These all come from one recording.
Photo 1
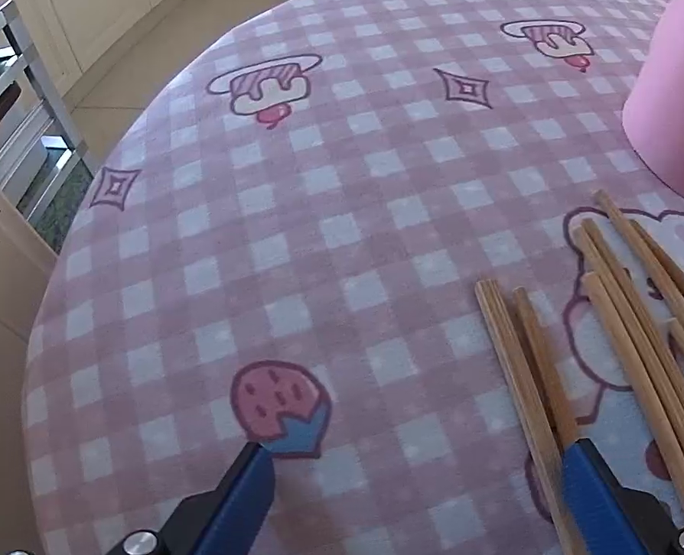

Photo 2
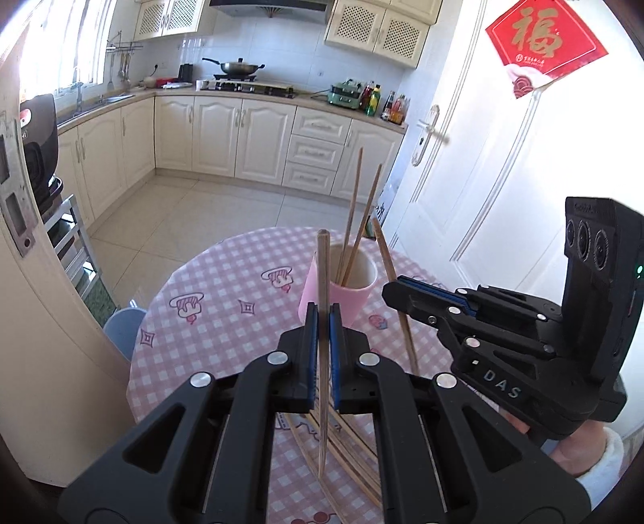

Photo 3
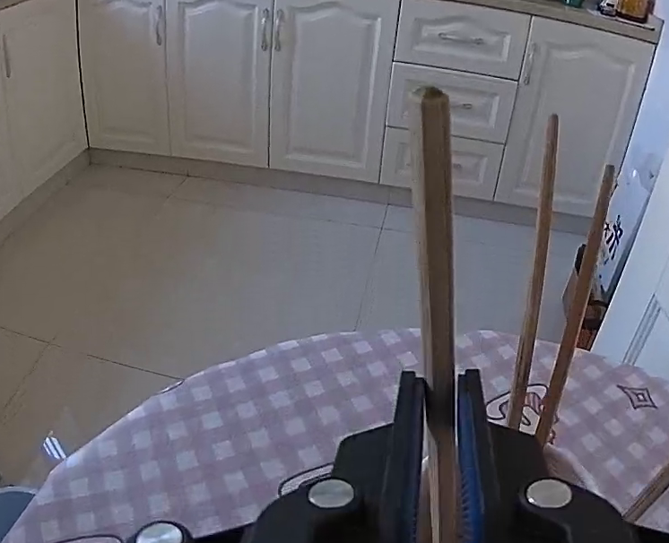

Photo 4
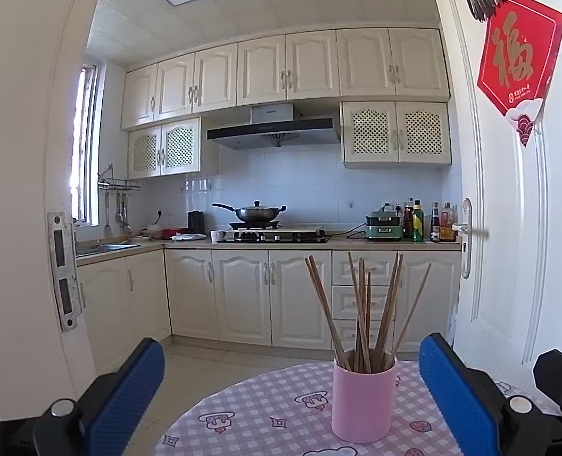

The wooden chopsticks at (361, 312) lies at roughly 42.5 cm from the camera.
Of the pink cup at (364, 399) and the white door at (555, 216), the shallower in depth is the pink cup.
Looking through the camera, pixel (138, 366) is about 9.0 cm away.
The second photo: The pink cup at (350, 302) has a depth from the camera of 27.8 cm.
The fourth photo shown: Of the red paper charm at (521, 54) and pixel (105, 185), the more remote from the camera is pixel (105, 185).
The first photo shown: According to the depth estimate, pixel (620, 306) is 12.9 cm from the camera.
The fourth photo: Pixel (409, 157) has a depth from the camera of 207.5 cm.
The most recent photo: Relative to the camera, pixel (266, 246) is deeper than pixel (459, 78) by 120.0 cm.
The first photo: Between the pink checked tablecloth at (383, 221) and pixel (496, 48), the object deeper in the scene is pixel (496, 48).
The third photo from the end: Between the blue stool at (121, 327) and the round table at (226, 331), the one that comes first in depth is the round table.
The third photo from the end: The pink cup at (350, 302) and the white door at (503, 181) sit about 49.7 cm from each other.
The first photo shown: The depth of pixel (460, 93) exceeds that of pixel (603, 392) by 6.8 cm.
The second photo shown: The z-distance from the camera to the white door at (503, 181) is 46.9 cm.
